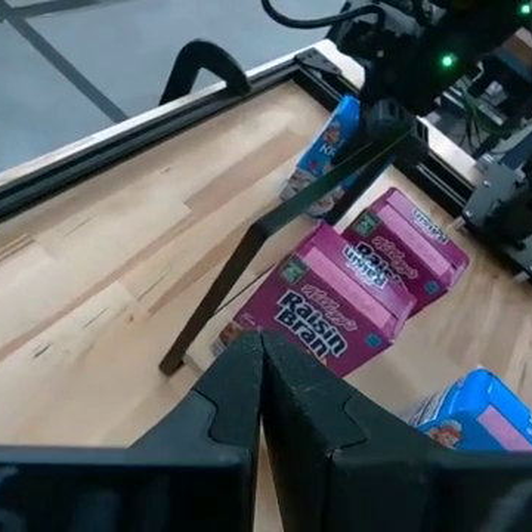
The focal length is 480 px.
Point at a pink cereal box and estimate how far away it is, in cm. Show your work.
Location: (327, 300)
Edges: (263, 281), (361, 364)
Size in pixels = √((361 − 263)² + (364 − 281)²) = 128 px
Real size ≈ 7.3 cm
Depth = focal length × real size ÷ size in pixels = 480 × 7.3 ÷ 128 = 27.4 cm
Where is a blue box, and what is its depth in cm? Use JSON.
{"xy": [475, 415], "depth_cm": 24.3}
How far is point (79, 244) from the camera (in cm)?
41.4
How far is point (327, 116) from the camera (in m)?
0.692
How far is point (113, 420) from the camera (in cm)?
34.4
